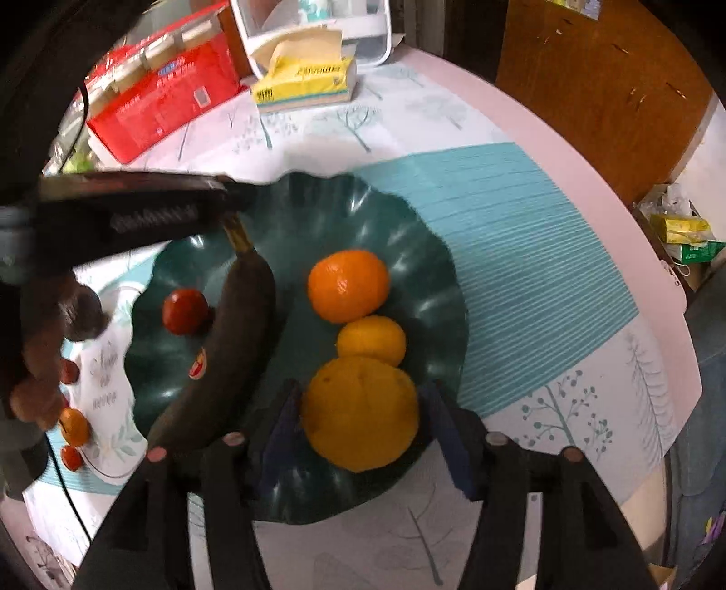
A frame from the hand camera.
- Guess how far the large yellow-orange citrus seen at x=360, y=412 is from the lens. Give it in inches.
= 3.8
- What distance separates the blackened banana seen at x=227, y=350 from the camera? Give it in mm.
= 138
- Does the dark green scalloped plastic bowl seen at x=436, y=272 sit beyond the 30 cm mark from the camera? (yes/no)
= no
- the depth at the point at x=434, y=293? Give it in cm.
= 15.3
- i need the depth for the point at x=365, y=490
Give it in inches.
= 4.4
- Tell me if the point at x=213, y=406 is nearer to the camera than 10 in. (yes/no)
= yes
